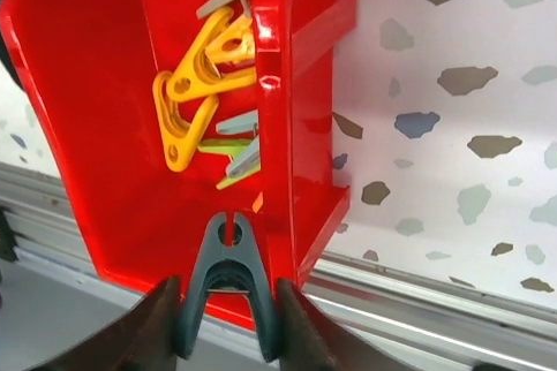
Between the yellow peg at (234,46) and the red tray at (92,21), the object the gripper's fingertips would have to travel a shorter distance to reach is the yellow peg.
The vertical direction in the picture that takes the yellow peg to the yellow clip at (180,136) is down.
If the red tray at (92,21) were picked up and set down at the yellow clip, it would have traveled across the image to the right.
